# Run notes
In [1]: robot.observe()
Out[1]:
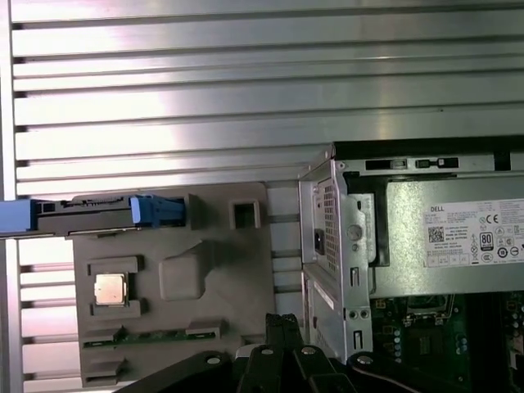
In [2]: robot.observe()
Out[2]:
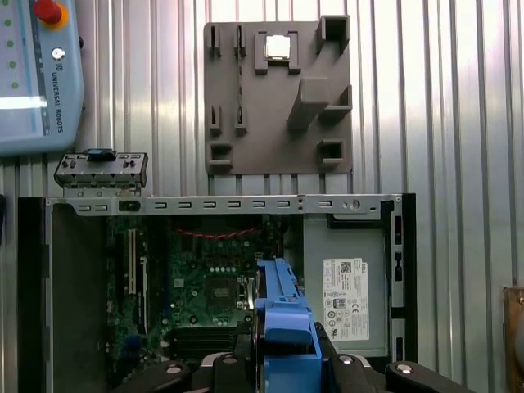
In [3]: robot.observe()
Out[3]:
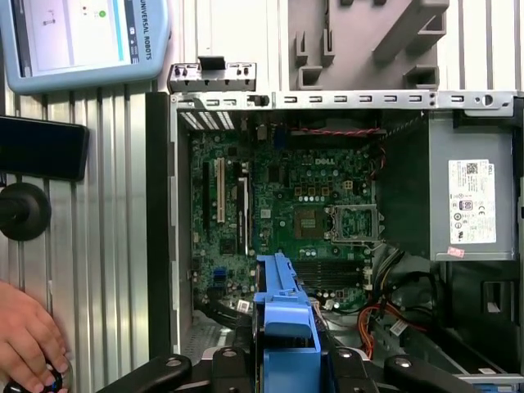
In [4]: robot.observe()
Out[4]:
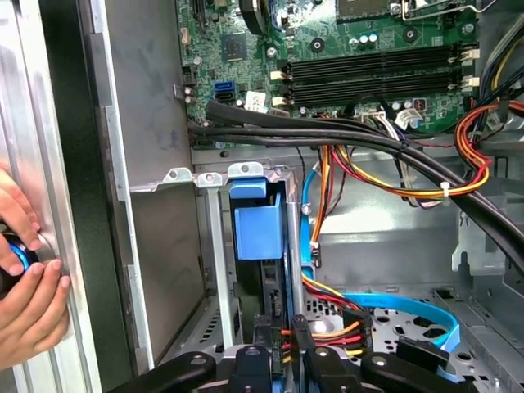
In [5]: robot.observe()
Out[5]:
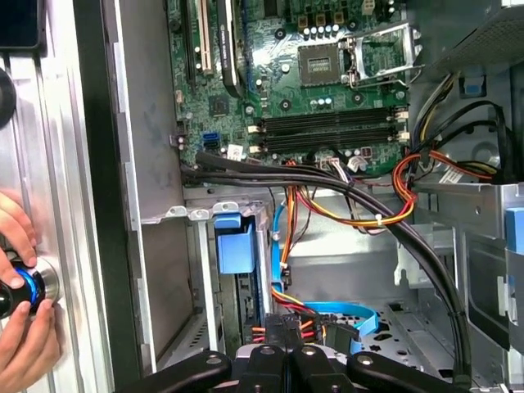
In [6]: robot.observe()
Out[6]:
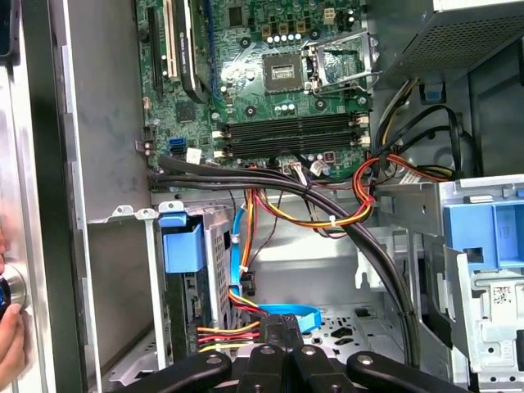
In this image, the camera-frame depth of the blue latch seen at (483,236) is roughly 18.5 cm.
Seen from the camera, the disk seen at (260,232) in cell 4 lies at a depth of 15.7 cm.
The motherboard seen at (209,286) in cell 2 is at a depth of 44.2 cm.
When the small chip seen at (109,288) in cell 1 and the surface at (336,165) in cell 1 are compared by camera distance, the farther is the small chip seen at (109,288) in cell 1.
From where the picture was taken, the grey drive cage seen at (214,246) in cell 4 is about 16.4 cm away.
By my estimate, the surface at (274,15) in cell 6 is 34.5 cm from the camera.
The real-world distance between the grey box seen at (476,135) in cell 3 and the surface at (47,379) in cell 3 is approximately 57.9 cm.
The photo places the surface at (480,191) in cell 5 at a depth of 21.3 cm.
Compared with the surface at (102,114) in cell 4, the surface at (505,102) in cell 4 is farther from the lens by 7.1 cm.
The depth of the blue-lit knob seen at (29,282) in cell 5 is 37.4 cm.
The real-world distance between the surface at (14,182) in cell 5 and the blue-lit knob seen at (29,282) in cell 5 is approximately 12.7 cm.
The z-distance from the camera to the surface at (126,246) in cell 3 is 45.9 cm.
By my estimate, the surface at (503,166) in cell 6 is 29.8 cm from the camera.
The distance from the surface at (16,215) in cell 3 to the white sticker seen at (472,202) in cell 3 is 54.1 cm.
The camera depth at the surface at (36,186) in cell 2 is 45.8 cm.
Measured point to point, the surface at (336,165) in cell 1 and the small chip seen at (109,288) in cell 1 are 27.6 cm apart.
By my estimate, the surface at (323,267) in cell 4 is 31.8 cm from the camera.
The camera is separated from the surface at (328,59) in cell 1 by 37.6 cm.
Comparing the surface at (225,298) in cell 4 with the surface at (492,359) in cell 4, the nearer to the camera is the surface at (225,298) in cell 4.
